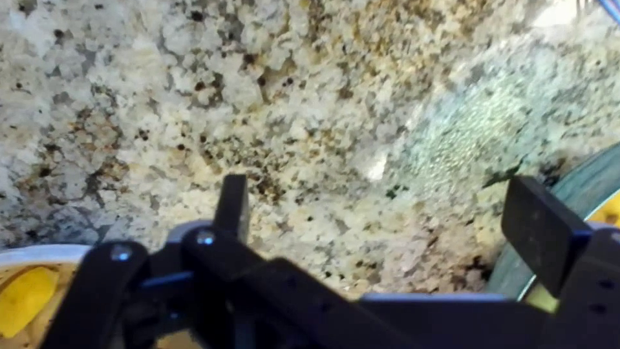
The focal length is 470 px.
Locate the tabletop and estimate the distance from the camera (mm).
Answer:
[132,62], 265 mm

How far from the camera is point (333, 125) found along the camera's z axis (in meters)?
0.300

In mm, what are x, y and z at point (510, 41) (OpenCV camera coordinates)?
(122, -82, 293)

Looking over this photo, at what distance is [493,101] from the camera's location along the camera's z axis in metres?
0.309

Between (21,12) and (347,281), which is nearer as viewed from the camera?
(21,12)

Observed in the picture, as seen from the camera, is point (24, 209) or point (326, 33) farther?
point (24, 209)

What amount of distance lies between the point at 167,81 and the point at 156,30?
0.029m

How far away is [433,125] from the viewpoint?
12.22 inches

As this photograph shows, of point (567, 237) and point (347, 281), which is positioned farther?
point (347, 281)

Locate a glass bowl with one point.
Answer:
[600, 170]

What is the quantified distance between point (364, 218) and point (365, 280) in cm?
5.4

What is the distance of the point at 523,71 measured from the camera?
0.994 feet

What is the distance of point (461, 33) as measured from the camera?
0.938ft

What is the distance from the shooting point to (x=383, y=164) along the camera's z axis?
318 mm

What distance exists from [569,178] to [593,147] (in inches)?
3.37

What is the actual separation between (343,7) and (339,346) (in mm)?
230

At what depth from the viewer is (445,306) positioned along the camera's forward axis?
9.7 cm

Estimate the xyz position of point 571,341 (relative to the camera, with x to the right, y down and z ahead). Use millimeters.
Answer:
(40, 26, 76)

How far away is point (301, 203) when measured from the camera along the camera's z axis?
0.322 meters
